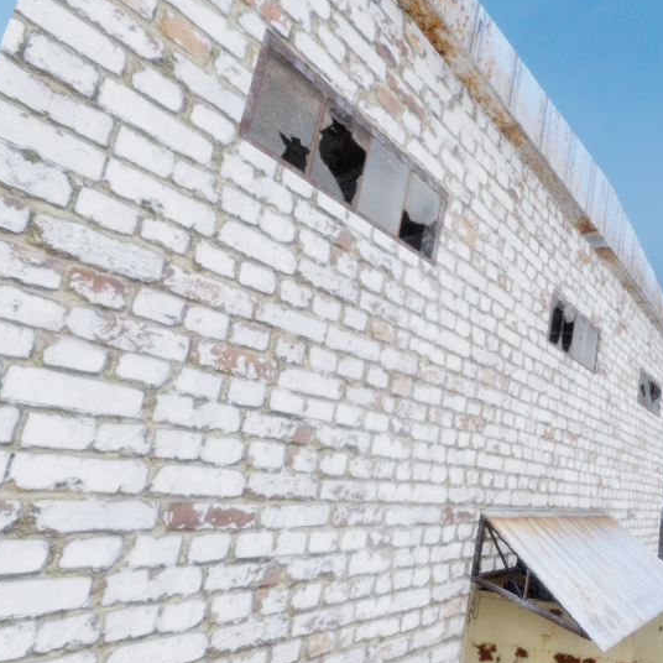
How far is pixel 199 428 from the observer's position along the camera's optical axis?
308cm

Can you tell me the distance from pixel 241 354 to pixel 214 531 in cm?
146

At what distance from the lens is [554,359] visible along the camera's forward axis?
760cm

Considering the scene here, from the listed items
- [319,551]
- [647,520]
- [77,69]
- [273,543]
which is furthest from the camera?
[647,520]

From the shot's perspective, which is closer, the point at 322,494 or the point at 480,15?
the point at 322,494

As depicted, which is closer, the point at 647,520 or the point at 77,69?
the point at 77,69

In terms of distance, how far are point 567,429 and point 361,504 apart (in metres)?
5.80

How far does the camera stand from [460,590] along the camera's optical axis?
5.48m

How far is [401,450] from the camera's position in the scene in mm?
4673

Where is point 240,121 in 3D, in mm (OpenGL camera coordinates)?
(-770, 1756, -3401)

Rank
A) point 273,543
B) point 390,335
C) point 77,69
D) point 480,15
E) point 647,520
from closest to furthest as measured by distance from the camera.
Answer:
point 77,69
point 273,543
point 390,335
point 480,15
point 647,520

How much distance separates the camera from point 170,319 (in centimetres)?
295

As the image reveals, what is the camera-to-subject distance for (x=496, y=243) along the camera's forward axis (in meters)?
6.17

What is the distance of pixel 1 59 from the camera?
7.73 ft

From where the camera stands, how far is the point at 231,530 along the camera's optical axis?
3234 mm

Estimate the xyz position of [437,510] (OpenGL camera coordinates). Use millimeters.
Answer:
(1383, -2356, -5129)

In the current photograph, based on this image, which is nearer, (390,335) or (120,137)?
(120,137)

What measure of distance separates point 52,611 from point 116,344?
1.76 meters

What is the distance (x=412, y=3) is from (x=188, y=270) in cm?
414

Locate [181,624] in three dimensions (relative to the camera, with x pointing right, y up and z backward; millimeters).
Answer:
(-1171, -2280, -2939)

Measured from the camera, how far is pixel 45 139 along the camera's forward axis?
2.48m

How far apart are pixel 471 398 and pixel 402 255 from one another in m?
2.41

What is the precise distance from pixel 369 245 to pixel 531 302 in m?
4.01
